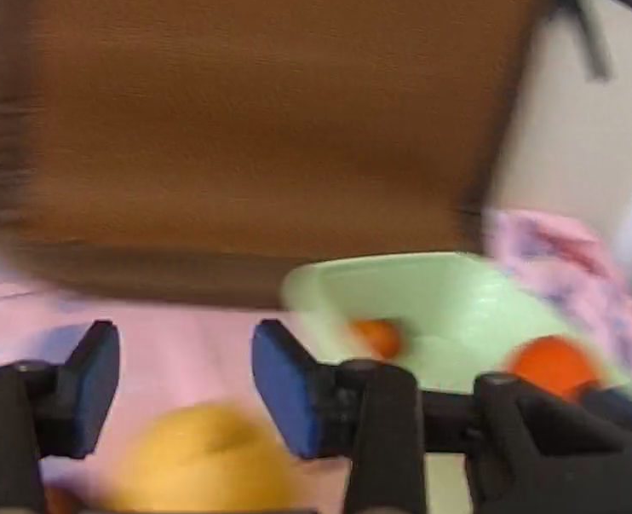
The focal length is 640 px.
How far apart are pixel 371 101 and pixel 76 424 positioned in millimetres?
354

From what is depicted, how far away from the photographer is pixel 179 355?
30.7 cm

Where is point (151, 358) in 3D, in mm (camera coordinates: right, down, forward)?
(-78, 50, 298)

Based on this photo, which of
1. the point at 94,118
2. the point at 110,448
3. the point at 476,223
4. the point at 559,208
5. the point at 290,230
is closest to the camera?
the point at 110,448

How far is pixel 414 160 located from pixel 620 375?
0.212m

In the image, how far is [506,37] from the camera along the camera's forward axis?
0.428 metres

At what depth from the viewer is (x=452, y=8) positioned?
0.400 meters

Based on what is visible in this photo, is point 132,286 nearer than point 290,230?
Yes

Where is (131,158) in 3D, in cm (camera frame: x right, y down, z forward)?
(-11.4, -6.1, 38.0)

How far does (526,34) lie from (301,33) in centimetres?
17.9

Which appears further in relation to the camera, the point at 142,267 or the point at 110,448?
the point at 142,267

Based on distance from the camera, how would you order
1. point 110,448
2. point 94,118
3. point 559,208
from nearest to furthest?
point 110,448
point 94,118
point 559,208

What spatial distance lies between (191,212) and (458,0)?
0.229 meters

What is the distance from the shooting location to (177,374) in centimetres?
29.3

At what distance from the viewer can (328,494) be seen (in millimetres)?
262

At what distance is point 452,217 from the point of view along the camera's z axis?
50.1 centimetres

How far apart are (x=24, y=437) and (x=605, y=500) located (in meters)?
0.074

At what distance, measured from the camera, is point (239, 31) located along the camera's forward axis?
361 millimetres

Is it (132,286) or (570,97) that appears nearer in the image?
(132,286)

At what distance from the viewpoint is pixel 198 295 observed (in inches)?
13.92

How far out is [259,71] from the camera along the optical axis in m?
0.378

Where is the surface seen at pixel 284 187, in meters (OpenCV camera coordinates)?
(-0.021, -0.047, 0.428)

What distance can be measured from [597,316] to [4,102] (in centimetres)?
47.2
